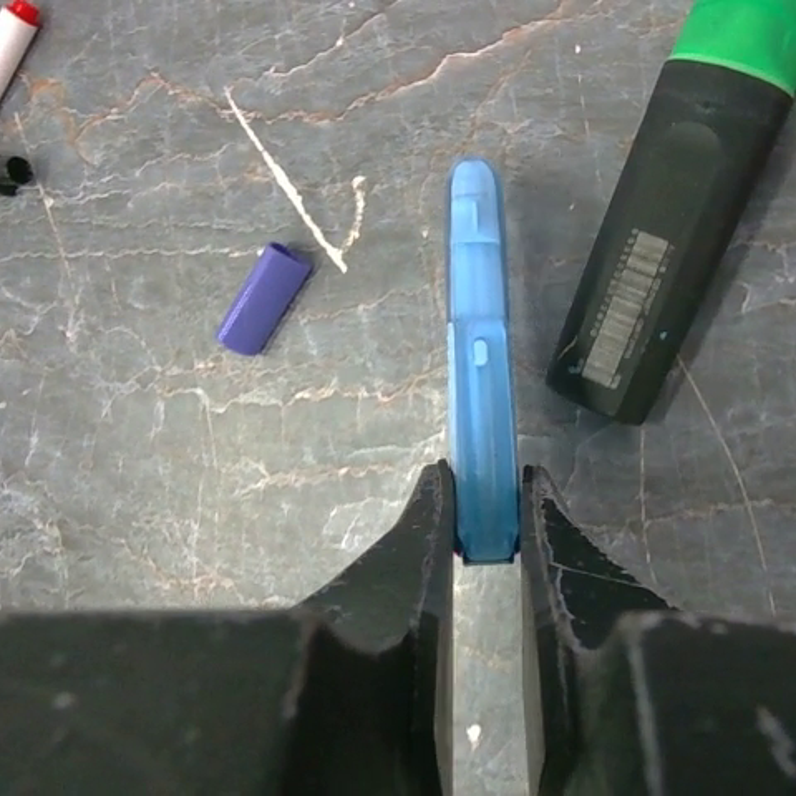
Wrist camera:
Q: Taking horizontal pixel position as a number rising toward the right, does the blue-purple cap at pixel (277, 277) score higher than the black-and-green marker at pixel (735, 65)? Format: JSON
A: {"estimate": "no"}
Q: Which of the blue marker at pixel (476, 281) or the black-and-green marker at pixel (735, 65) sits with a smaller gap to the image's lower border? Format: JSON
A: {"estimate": "the blue marker"}
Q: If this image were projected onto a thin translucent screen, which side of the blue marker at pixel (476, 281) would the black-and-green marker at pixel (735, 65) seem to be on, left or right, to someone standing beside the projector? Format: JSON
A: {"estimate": "right"}
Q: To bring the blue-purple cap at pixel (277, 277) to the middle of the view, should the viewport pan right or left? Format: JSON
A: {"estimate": "left"}
